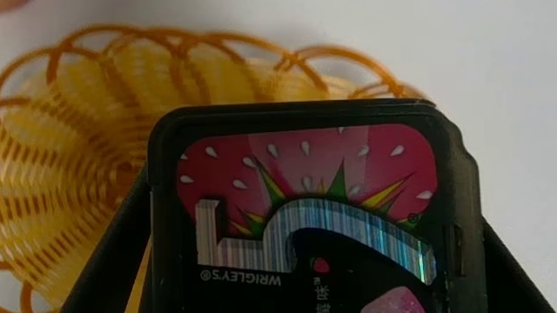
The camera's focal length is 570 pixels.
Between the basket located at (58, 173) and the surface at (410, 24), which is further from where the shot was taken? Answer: It would be the surface at (410, 24).
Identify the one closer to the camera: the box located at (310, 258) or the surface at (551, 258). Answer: The nearer one is the box located at (310, 258).
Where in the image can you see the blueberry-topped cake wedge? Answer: I can't tell, because I don't see any blueberry-topped cake wedge.
